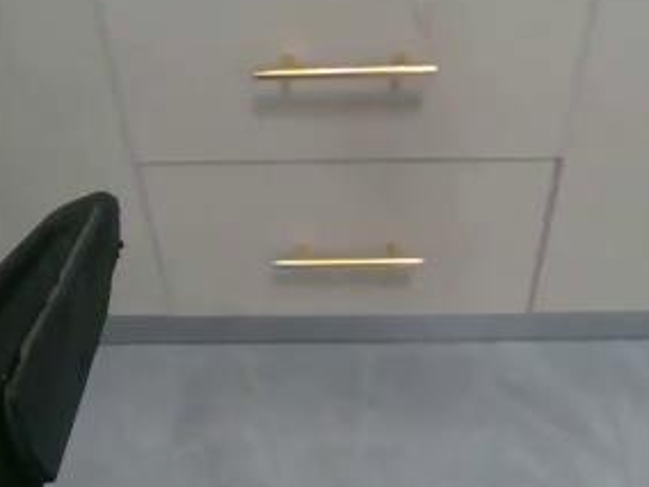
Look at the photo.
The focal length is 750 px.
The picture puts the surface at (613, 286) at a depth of 0.735 meters.
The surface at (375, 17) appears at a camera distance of 0.553 meters.
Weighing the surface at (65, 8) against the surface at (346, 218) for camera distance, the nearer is the surface at (65, 8).
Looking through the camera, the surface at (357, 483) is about 0.741 meters away.
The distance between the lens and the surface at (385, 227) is 0.688 meters.
